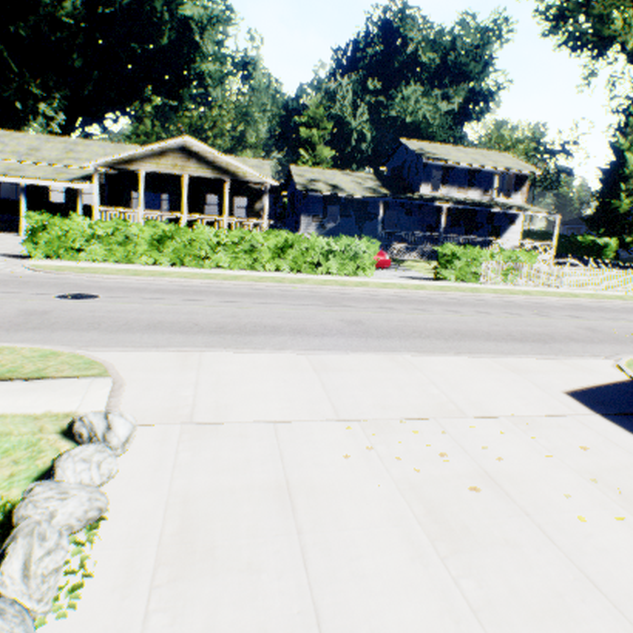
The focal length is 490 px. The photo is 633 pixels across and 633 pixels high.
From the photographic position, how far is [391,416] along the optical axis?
776cm

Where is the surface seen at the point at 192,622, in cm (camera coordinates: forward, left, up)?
(385, 89, -224)

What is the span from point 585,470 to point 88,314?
11.4 m

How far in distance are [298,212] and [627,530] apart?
37941mm

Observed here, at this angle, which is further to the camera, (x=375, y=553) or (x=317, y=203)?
(x=317, y=203)

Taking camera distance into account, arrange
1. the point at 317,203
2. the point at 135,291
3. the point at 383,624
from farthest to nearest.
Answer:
the point at 317,203 → the point at 135,291 → the point at 383,624

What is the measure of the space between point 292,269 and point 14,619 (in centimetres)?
1986

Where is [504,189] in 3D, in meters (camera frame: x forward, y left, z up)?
(45.93, -18.25, 12.39)

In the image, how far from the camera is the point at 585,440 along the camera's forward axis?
7292 mm

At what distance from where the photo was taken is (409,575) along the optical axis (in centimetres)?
441

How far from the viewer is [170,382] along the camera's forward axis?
844 centimetres

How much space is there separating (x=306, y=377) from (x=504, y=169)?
3803 centimetres

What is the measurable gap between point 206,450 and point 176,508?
1.23 m

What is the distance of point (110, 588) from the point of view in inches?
163

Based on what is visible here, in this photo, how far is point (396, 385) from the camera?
9007mm

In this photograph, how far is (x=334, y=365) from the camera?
991cm

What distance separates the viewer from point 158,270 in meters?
20.3

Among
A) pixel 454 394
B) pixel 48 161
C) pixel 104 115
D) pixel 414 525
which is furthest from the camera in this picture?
pixel 104 115

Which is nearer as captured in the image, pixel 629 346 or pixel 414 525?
pixel 414 525

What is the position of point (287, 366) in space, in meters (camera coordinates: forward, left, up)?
(9.65, 0.51, -0.94)

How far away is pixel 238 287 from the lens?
727 inches

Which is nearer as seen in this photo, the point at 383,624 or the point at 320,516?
the point at 383,624

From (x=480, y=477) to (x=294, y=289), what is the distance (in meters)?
13.7
